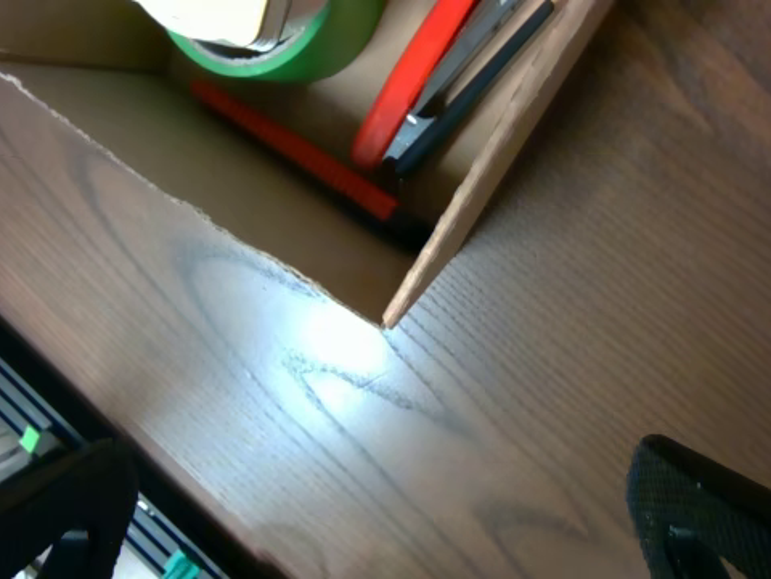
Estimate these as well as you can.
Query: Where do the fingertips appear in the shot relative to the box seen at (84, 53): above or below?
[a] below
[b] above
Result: a
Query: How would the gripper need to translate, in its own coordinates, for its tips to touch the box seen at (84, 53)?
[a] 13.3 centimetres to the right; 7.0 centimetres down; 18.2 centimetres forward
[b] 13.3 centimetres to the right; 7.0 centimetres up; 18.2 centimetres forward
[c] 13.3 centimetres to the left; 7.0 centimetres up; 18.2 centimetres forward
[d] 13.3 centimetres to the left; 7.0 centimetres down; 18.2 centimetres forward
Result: c
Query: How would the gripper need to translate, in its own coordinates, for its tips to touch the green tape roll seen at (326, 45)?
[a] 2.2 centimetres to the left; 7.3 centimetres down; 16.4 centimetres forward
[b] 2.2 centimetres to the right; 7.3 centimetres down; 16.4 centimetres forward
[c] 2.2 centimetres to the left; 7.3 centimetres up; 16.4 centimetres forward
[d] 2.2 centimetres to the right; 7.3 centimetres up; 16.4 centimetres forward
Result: c
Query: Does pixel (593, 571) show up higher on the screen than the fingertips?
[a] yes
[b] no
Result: b
